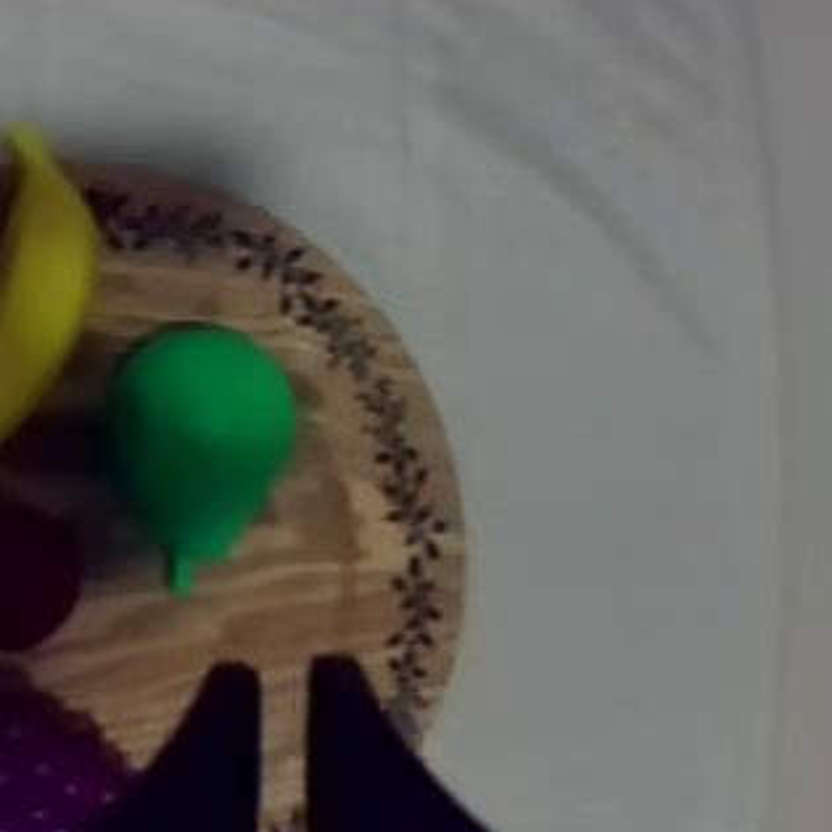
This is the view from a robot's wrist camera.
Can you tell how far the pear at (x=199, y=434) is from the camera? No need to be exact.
34 cm

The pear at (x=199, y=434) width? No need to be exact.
7 cm

